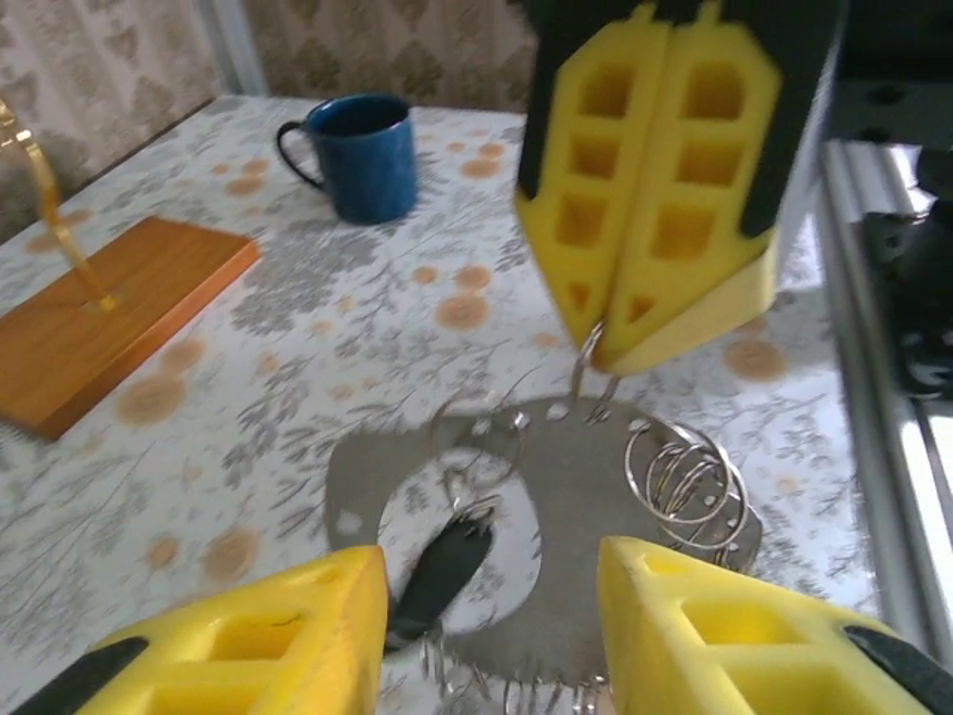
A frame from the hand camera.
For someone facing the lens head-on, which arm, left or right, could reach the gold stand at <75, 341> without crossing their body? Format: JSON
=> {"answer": "right"}
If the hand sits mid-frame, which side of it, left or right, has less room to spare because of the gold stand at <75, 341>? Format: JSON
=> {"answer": "left"}
